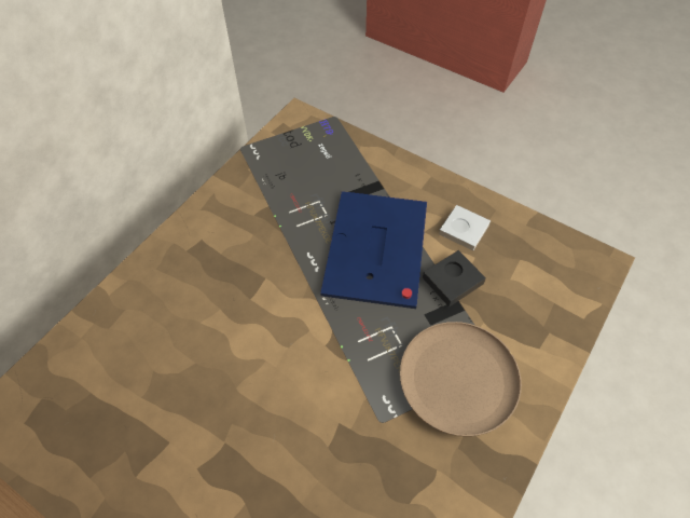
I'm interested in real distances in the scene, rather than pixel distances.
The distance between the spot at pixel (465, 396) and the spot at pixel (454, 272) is 20.6 cm.
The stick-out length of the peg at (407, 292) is 0.7 cm.
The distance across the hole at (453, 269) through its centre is 3.0 cm.
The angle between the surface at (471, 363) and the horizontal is 0 degrees.
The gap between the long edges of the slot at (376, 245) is 2.6 cm.
